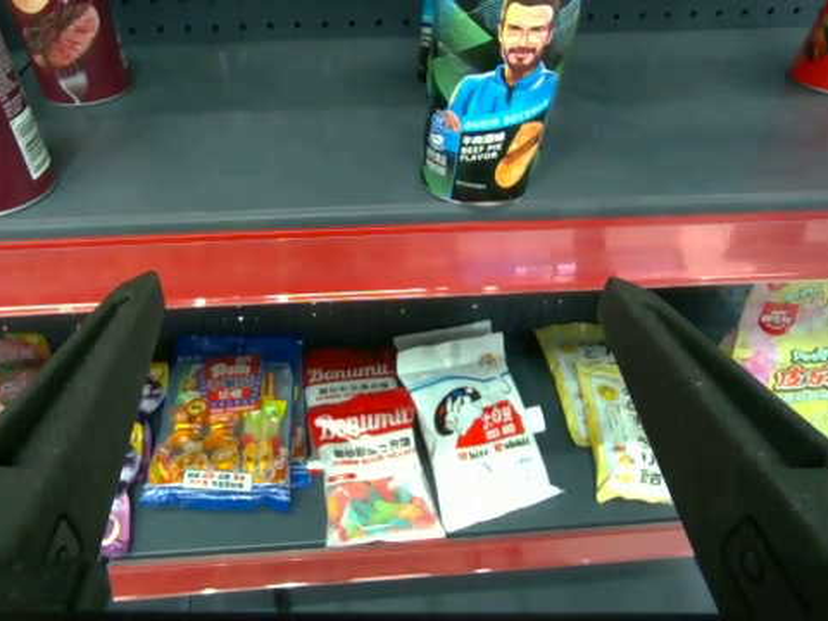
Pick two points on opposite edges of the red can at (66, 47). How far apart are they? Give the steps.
Real span ≈ 6.0 cm
Endpoints: (31, 58), (115, 34)
Span in pixels = √((115 − 31)² + (58 − 34)²) = 87 px
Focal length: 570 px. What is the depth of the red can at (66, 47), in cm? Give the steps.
Depth = focal length × real span ÷ span in pixels = 570 × 6.0 ÷ 87 = 39.3 cm
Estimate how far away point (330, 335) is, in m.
0.77
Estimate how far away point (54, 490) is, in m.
0.07
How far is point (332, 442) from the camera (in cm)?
63.2
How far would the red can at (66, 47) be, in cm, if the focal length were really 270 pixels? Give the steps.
Depth = focal length × real span ÷ span in pixels = 270 × 6.0 ÷ 87 = 18.6 cm
